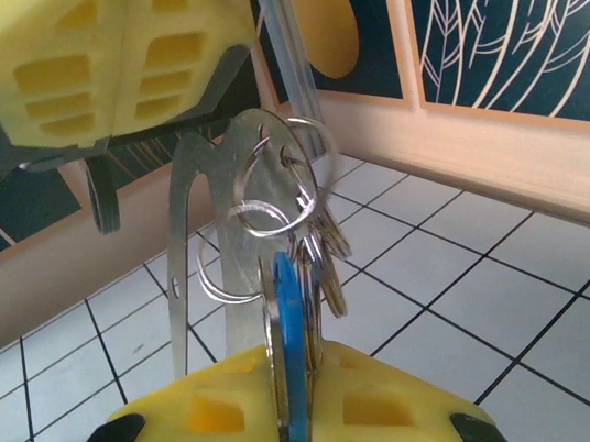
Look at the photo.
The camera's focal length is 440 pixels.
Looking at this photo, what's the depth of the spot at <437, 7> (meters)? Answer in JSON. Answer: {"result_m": 0.519}
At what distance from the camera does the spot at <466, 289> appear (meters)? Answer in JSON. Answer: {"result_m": 0.466}
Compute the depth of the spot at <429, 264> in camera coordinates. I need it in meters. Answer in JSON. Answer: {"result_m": 0.512}
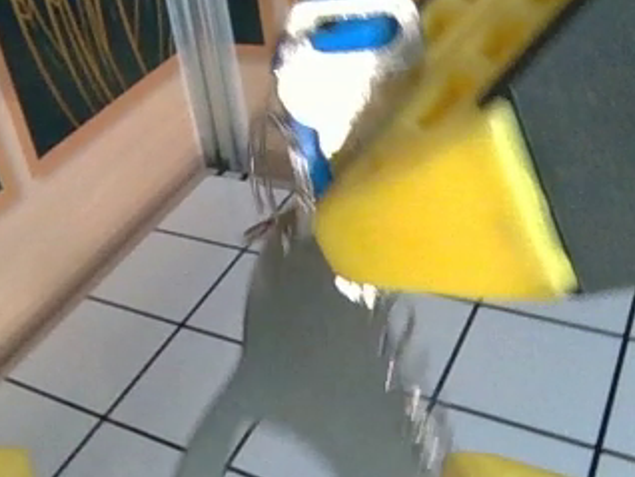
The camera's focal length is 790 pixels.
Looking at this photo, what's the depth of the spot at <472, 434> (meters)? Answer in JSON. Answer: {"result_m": 0.511}
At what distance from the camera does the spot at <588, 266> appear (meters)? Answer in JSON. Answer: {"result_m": 0.125}
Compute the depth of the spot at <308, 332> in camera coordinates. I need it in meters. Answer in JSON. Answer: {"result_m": 0.143}
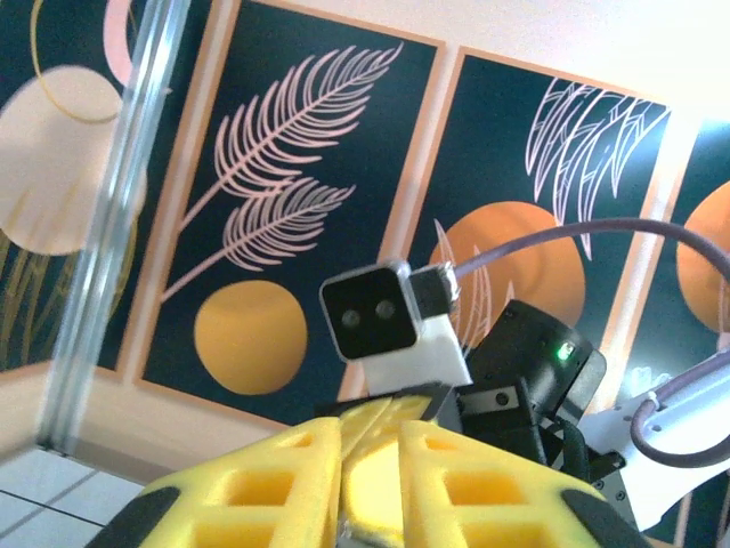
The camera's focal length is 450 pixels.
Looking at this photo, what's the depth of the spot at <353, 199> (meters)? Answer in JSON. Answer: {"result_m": 0.679}
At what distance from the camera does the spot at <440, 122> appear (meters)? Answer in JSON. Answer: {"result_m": 0.666}
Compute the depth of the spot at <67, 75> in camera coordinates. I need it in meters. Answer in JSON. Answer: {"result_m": 0.553}
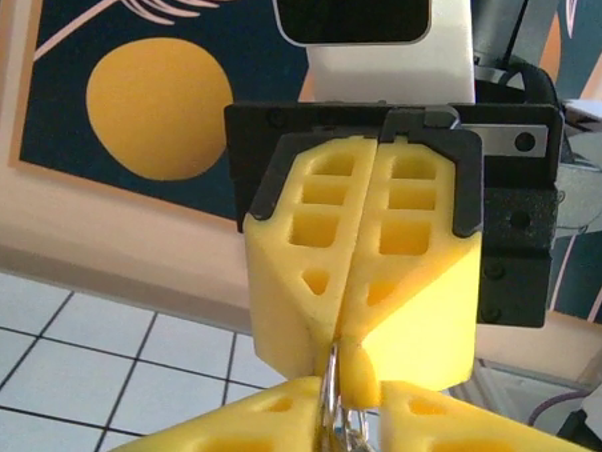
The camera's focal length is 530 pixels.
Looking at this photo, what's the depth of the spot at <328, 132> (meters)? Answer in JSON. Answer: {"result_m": 0.143}
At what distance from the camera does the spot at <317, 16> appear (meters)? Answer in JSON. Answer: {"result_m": 0.140}
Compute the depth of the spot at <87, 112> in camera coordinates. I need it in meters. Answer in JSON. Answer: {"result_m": 0.661}
